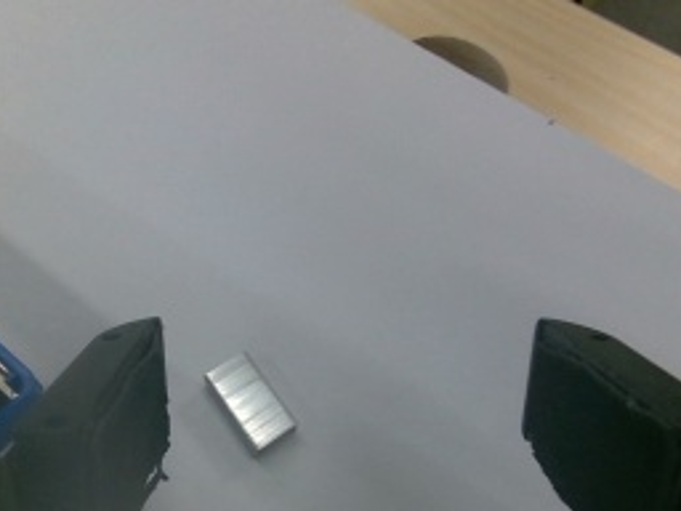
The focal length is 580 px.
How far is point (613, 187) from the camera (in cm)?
19.3
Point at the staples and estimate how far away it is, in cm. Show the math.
Position in the image: (251, 400)
Edge pixels: (224, 363), (277, 440)
Apparent size = √((277 − 224)² + (440 − 363)²) = 93 px
Real size ≈ 2.5 cm
Distance = focal length × real size ÷ apparent size = 580 × 2.5 ÷ 93 = 15.6 cm
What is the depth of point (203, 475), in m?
0.14
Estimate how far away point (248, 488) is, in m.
0.14
